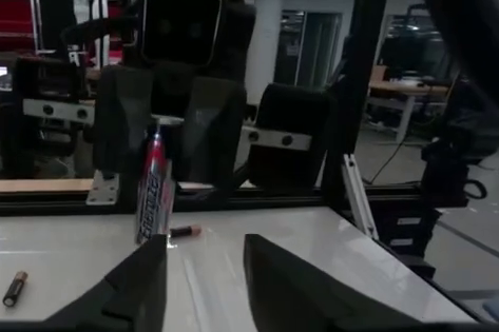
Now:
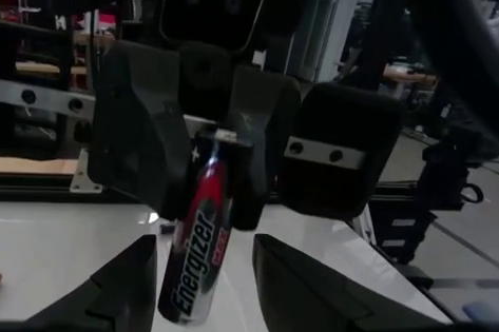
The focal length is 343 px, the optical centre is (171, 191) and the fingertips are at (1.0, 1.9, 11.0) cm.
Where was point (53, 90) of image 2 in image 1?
[66, 103]
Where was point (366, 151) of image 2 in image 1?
[311, 135]
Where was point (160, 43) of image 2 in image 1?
[142, 64]
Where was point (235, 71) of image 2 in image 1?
[194, 79]
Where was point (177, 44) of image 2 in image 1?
[152, 64]
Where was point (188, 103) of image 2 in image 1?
[162, 106]
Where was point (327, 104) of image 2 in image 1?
[278, 101]
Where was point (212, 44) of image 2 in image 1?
[181, 62]
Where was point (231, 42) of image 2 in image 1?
[198, 59]
